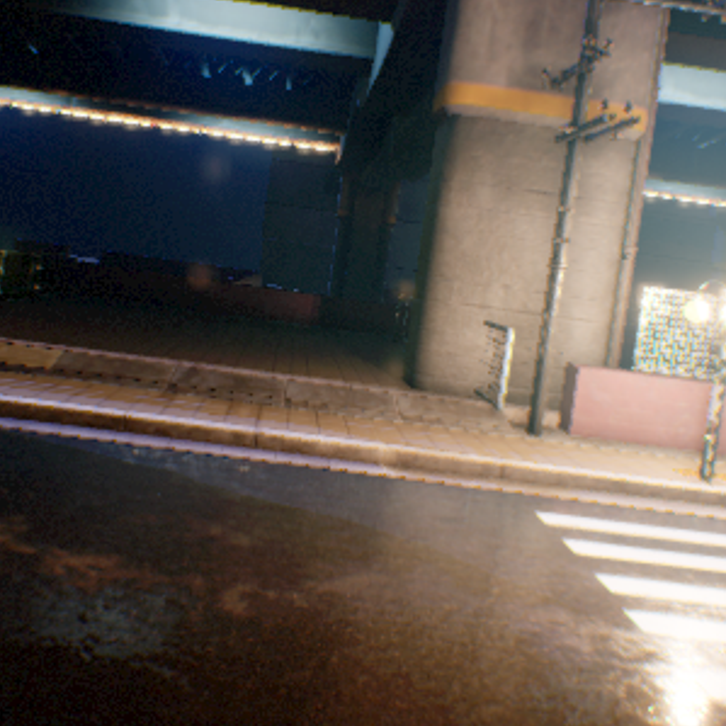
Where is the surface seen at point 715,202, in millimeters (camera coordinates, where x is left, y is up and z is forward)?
(-17999, 8430, 40539)

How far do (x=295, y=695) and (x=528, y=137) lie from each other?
10.1 meters

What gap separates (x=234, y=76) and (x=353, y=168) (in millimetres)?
9063

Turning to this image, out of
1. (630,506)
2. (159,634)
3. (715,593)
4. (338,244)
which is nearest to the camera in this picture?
(159,634)

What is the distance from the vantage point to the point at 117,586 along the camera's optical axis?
4.97 m

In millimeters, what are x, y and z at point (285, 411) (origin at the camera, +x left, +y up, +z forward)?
(1047, -592, 10207)

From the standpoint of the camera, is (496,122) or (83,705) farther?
(496,122)

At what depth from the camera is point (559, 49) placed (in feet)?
39.5

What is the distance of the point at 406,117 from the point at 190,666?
22165 mm

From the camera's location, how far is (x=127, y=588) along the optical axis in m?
4.96

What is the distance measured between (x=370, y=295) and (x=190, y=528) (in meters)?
37.2

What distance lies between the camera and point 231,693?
403cm

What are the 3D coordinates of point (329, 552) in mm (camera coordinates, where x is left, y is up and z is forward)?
(284, -1418, 6122)

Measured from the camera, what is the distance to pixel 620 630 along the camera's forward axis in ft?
18.3

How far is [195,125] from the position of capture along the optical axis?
120 ft

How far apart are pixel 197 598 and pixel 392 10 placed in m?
15.2

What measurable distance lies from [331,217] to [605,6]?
139 feet

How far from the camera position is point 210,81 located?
3128 cm

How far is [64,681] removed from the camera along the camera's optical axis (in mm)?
3879

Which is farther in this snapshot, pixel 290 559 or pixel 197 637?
pixel 290 559

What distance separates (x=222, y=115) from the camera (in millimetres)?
32690

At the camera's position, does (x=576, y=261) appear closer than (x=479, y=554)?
No

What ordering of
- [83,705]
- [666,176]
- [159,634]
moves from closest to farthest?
[83,705]
[159,634]
[666,176]
